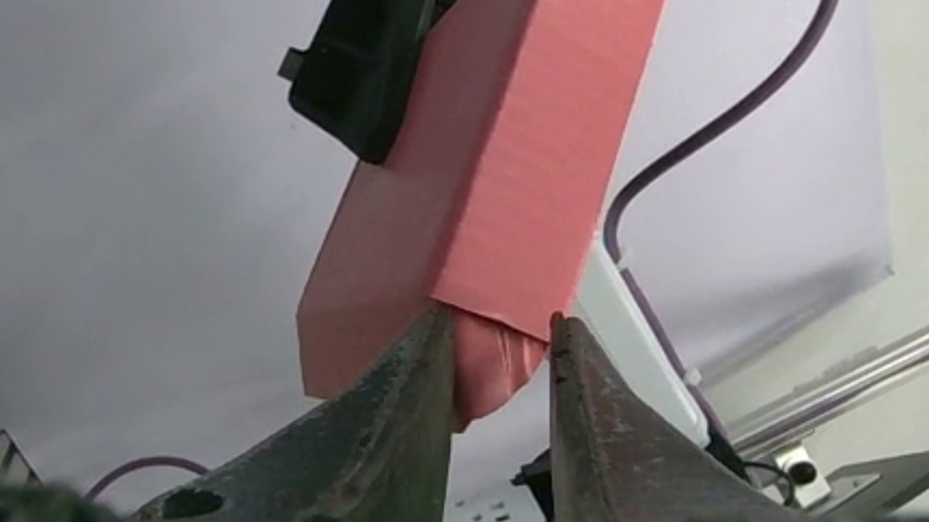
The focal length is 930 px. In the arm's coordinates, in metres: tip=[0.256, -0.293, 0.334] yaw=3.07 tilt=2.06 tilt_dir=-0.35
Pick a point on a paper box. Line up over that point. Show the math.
Paper box: pixel (514, 128)
Where the gripper would land: (502, 328)
Gap right in the picture ≈ -0.029 m
Gap up in the picture ≈ -0.006 m (as if seen from straight overhead; perspective puts the point's pixel above the landing spot)
Picture right, in the arm's axes = (cos(yaw), sin(yaw)) = (cos(3.07), sin(3.07)) = (-0.997, 0.072)
Picture up, in the arm's axes = (-sin(yaw), cos(yaw)) = (-0.072, -0.997)
Move = gap right × picture right + gap up × picture up = -0.029 × (-0.997, 0.072) + (-0.006) × (-0.072, -0.997) = (0.029, 0.004) m
Goal = tip + move = (0.256, -0.293) + (0.029, 0.004) = (0.285, -0.289) m
Length of the move = √(0.029² + 0.004²) = 0.029 m
Already lined up (within 0.02 m)? 0.029 ≥ 0.02, so no
